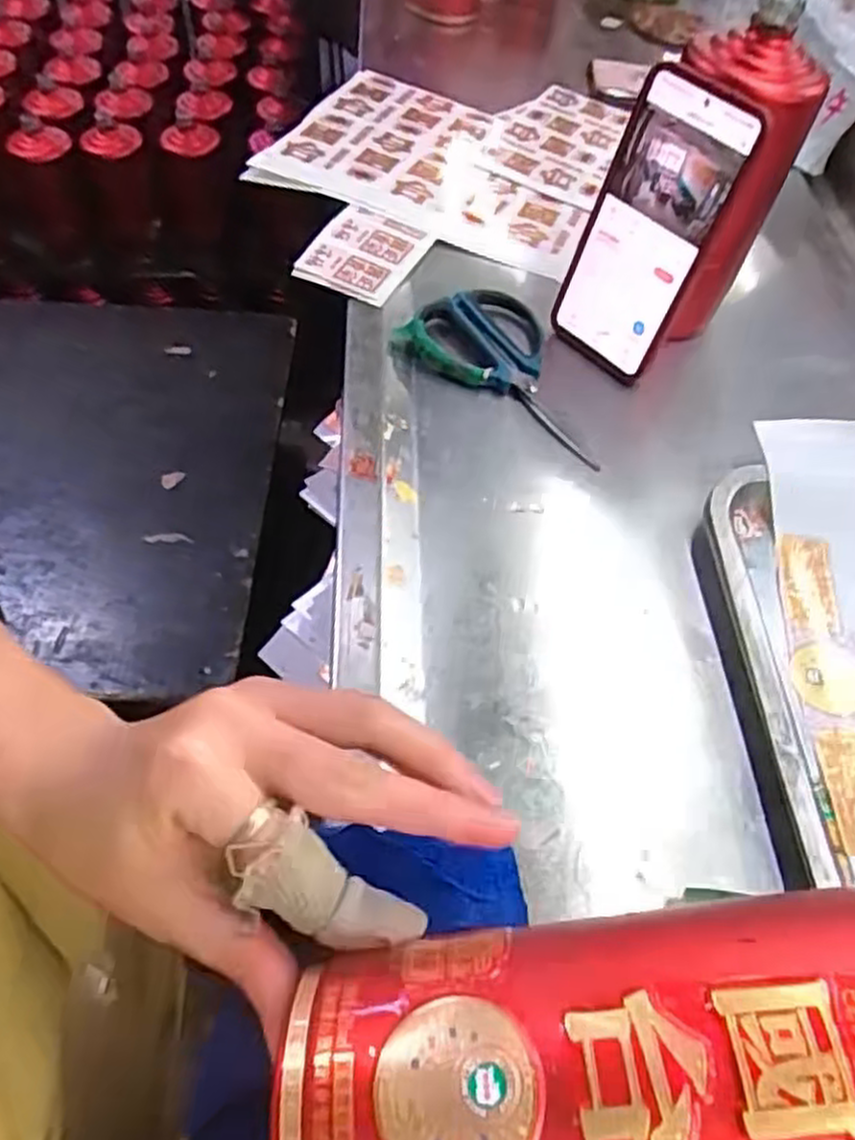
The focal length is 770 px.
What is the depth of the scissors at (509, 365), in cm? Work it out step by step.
Edge pixels: (391, 342), (600, 469)
Physical size across the line of sight ≈ 16.1 cm
Apparent size = √((600 - 391)² + (469 - 342)²) = 245 px
Depth = focal length × physical size / apparent size = 770 × 16.1 / 245 = 50.6 cm
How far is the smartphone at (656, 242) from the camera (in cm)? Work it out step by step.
Edge pixels: (709, 85), (581, 353)
Physical size across the line of sight ≈ 18.4 cm
Apparent size = √((709 - 581)² + (353 - 85)²) = 297 px
Depth = focal length × physical size / apparent size = 770 × 18.4 / 297 = 47.7 cm
